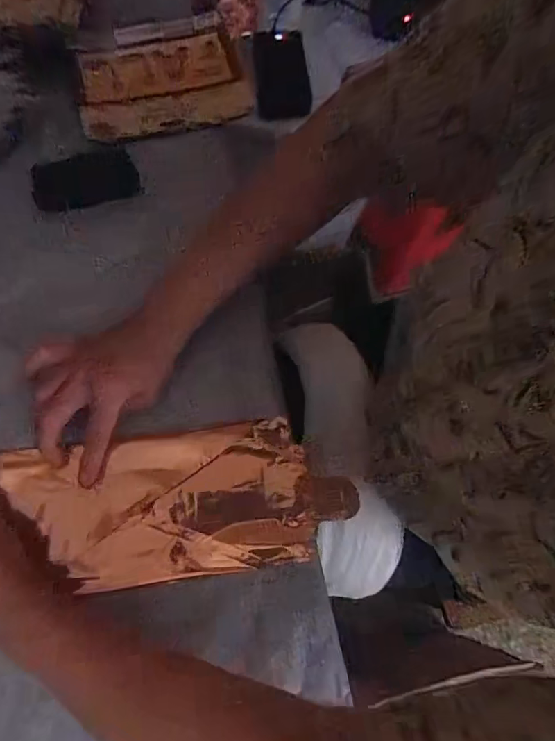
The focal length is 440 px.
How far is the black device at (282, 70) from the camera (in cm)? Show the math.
Edges: (278, 30), (286, 120)
Real size ≈ 14.2 cm
Apparent size = sqrt((286 - 278)^2 + (120 - 30)^2) = 90 px
Distance from the camera = focal length * real size / apparent size = 440 * 14.2 / 90 = 69.4 cm
